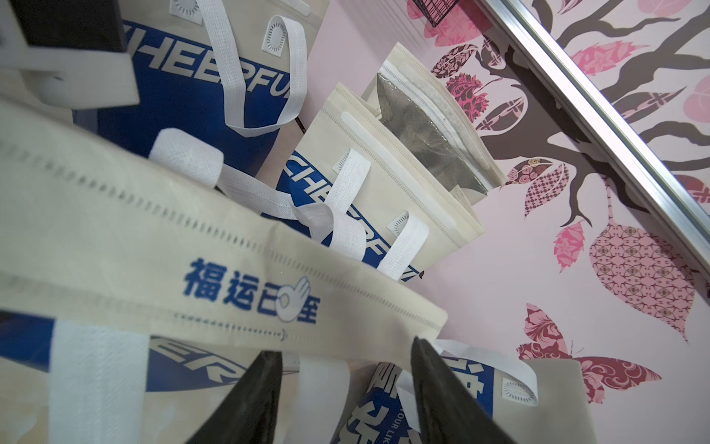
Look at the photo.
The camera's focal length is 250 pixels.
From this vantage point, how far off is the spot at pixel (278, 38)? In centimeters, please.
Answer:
26.5 centimeters
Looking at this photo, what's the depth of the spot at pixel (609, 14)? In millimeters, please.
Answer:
329 millimeters
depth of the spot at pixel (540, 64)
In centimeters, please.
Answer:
35.1 centimeters
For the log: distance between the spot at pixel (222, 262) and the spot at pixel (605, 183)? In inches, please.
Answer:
20.3 inches
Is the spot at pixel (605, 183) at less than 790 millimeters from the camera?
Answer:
Yes
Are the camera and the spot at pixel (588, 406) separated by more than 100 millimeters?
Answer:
Yes
